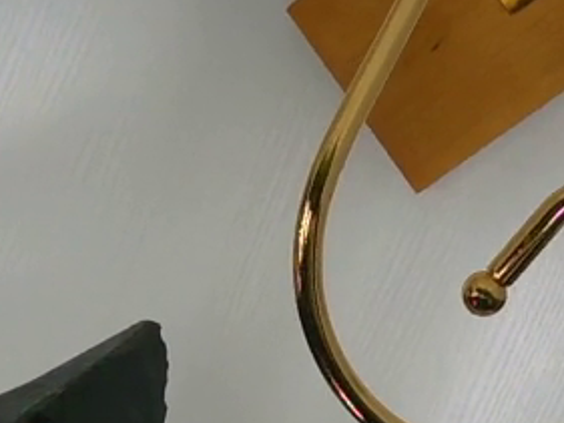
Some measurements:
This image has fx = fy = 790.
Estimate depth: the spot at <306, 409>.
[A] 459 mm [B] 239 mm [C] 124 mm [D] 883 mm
[A] 459 mm
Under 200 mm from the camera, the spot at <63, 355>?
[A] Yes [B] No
[B] No
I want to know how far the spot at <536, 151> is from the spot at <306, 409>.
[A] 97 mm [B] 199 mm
[B] 199 mm
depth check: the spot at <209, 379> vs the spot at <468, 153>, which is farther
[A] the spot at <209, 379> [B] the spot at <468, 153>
[A] the spot at <209, 379>
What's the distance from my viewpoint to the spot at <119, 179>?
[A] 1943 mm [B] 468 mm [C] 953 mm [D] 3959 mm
[B] 468 mm
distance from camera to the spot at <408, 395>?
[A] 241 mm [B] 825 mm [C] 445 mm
[C] 445 mm
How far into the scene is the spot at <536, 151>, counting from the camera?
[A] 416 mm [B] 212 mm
[A] 416 mm
